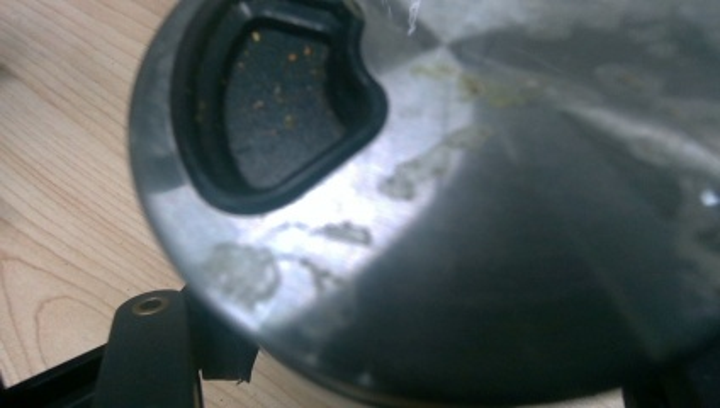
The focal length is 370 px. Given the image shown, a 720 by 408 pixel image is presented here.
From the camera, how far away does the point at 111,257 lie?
0.441 ft

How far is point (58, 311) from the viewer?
126 millimetres

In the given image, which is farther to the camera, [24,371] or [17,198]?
[17,198]

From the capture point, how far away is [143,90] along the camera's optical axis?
0.535 feet

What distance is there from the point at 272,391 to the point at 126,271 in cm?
6.9

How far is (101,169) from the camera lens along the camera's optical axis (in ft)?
0.504

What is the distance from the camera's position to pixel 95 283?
130mm

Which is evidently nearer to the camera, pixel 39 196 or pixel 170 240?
pixel 170 240

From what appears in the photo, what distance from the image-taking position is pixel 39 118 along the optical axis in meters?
0.169

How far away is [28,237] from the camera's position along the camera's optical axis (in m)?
0.140

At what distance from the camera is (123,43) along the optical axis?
19.1cm

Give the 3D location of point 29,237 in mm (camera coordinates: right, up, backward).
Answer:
(-126, -13, -140)

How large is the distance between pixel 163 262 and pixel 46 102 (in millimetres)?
119

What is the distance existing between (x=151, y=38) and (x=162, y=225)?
0.119 m

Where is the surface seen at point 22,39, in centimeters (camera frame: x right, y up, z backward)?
(-18.0, 8.8, -19.7)

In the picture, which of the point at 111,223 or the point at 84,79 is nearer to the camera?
the point at 111,223

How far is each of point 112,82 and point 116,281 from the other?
0.104 m
